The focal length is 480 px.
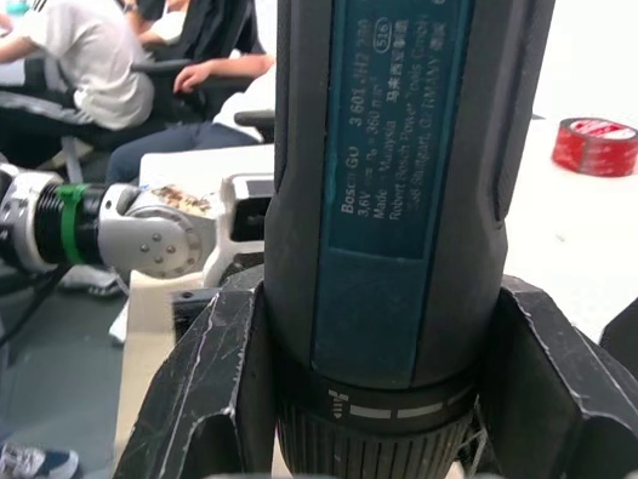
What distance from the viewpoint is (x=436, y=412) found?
0.07 m

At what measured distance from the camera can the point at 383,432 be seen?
0.242 feet

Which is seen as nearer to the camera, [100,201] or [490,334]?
[490,334]

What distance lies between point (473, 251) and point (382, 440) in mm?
34

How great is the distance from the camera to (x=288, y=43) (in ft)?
0.20

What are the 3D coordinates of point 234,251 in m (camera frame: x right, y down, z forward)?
(-0.051, 0.007, 0.293)

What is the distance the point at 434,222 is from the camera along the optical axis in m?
0.06

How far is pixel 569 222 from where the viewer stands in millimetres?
487

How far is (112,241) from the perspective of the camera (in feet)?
1.01

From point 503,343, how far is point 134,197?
0.29m

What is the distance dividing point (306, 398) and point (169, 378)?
0.074 ft

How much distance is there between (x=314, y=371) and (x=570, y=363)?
0.04 metres

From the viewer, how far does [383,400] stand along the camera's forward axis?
7.1cm

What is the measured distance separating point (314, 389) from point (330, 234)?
2.6cm

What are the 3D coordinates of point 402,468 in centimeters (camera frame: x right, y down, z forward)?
(1.4, 3.8, 7.8)

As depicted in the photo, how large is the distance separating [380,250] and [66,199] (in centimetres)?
30.6

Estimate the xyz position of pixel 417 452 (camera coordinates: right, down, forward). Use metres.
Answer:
(0.016, 0.034, 0.077)

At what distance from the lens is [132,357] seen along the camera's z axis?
12.58 inches

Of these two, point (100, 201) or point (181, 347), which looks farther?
point (100, 201)

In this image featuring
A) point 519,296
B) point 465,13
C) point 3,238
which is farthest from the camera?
point 3,238

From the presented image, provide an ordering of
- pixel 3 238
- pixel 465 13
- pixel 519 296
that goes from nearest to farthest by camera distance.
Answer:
pixel 465 13 → pixel 519 296 → pixel 3 238

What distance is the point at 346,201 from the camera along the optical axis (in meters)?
0.06

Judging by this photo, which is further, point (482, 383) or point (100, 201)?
point (100, 201)
